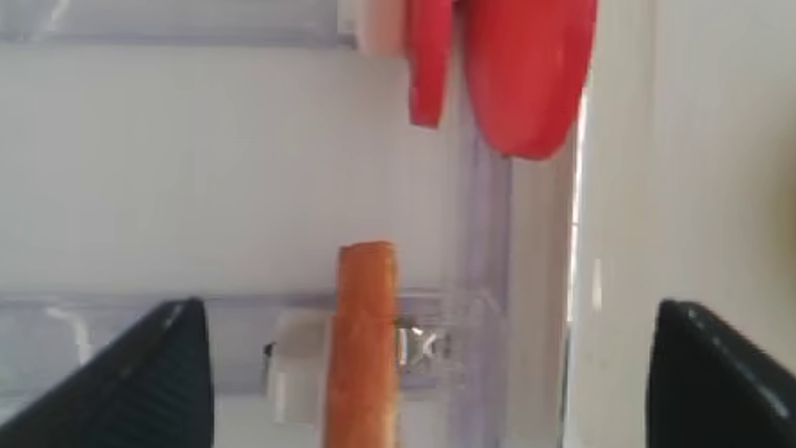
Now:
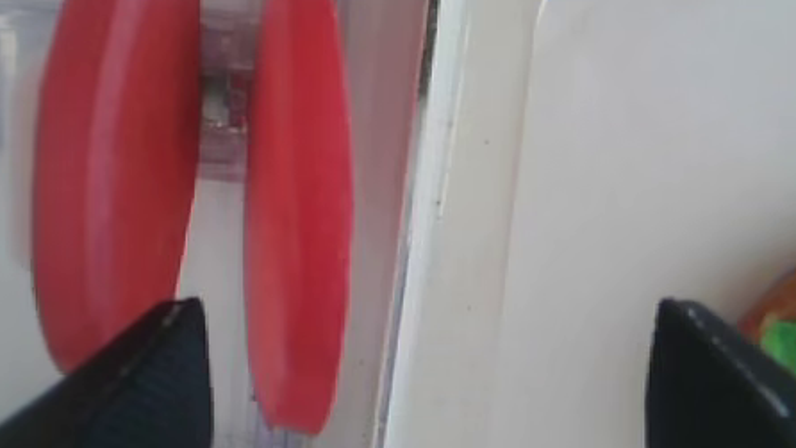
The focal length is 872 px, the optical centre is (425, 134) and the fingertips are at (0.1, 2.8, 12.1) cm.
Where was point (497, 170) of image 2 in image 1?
[638, 40]
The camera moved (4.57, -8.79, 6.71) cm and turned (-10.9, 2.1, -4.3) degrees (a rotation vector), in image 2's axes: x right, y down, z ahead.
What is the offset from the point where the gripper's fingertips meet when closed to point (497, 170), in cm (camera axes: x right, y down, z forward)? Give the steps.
In image 1: (638, 40)
Lens distortion: small
Without the rotation = (638, 40) rotated by (10.9, -2.1, 4.3) degrees = (625, -116)
Parallax in y = -116 - 170 = -286 px
Pixels from centre = -116 - 134 = -250 px
Depth = (focal length · move down - pixels from centre · move ahead) / parallax = (872 · (-8.79) - (-250) · 6.71) / (-286) = (-7664.88 - (-1677.5)) / (-286) = -5987.38 / (-286) = 20.9 cm
Right of the camera = (x - centre x) · depth / focal length = (497 - 425) · 20.9 / 872 = 1.7 cm
Down from the camera = (y - centre y) · depth / focal length = (170 - 134) · 20.9 / 872 = 0.9 cm
Offset = (right, down, depth) - fingertips = (1.7, 0.9, 20.9) - (0.1, 2.8, 12.1) = (1.6, -1.9, 8.8) cm
Between the fingers? no
